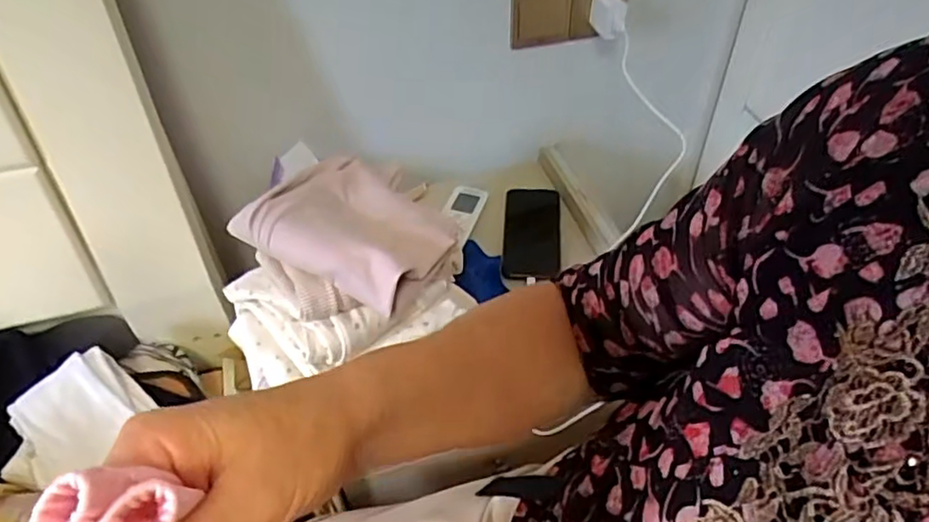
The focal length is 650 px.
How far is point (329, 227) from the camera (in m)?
0.655
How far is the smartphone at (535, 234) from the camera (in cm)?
100.7
